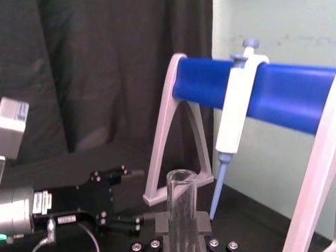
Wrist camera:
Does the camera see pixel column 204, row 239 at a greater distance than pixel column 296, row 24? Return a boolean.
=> false
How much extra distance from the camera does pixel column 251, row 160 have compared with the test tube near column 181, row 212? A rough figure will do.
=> approximately 0.75 m
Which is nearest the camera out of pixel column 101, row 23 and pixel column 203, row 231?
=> pixel column 203, row 231
